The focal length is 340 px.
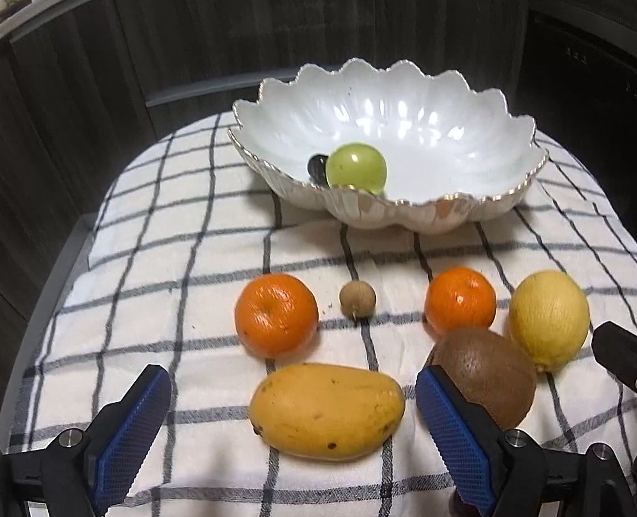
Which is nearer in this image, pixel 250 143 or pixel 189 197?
pixel 250 143

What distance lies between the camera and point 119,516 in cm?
12.1

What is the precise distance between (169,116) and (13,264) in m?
0.58

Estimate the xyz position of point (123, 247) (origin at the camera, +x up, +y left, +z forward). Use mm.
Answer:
(11, 171, 267)

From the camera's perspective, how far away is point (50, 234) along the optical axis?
80.2 cm

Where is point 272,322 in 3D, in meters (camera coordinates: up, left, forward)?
(-0.033, 0.024, 0.175)

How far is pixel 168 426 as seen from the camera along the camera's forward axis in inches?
6.42

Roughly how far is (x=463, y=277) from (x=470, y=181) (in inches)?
5.94

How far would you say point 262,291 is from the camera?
0.18m

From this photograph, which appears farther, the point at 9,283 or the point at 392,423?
the point at 9,283

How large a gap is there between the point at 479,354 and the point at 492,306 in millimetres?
54

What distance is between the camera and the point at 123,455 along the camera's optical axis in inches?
2.56

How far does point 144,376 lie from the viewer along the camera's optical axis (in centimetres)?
9.4

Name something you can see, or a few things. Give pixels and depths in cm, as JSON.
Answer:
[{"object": "small brown longan", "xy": [357, 298], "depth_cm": 20.4}, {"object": "white scalloped bowl", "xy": [464, 214], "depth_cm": 20.8}, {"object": "mango", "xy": [326, 411], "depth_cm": 13.9}, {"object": "lemon", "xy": [549, 319], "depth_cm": 15.4}, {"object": "dark plum", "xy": [316, 165], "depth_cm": 28.5}, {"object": "kiwi", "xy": [485, 373], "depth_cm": 13.5}]

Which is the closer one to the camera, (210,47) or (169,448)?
(169,448)

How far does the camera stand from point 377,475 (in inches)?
5.71

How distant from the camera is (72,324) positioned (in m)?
0.21

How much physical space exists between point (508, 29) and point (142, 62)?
3.059 feet
